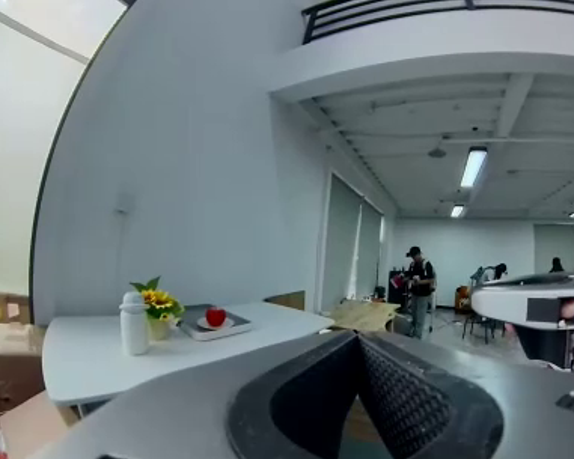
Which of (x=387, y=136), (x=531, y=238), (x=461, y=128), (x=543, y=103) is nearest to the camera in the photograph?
(x=543, y=103)

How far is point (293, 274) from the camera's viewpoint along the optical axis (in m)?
2.121

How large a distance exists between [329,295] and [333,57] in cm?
267.7

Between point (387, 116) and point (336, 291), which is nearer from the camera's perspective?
point (387, 116)

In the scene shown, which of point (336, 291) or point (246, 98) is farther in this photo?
point (336, 291)

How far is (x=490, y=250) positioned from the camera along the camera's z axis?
367.6 centimetres

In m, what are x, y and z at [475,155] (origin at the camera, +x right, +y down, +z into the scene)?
(1.853, -0.764, 1.706)

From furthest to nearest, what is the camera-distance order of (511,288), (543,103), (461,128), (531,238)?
(531,238)
(461,128)
(543,103)
(511,288)

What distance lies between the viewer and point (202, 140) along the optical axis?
134.6cm

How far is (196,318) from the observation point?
3.325 ft

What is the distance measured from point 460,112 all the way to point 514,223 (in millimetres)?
3913

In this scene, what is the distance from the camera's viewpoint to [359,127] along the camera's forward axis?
2367 mm

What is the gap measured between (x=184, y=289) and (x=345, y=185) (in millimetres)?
2689

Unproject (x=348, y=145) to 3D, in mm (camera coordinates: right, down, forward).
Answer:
(763, -1102, 2749)

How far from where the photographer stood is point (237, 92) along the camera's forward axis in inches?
58.83

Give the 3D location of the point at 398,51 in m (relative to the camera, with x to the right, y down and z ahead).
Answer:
(0.654, -1.174, 1.116)

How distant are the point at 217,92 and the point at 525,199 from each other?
5.282 m

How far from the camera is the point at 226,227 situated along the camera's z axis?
153.0cm

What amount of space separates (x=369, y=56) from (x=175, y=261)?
69.33 inches

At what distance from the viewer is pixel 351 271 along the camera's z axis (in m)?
3.635

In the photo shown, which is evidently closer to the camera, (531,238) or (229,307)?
(229,307)

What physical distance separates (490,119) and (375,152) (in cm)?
153.1

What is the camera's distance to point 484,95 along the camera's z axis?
1292 mm
